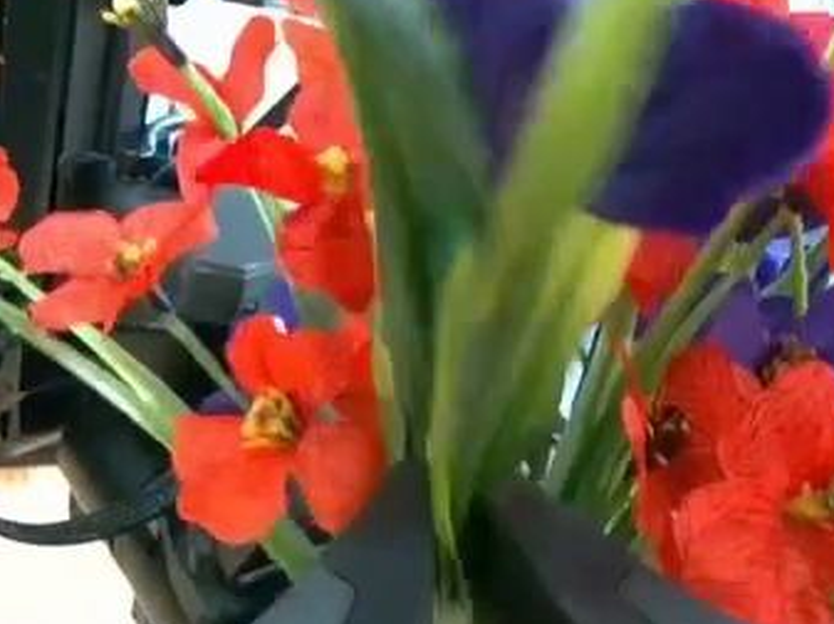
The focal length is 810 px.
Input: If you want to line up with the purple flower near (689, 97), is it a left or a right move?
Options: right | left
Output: right
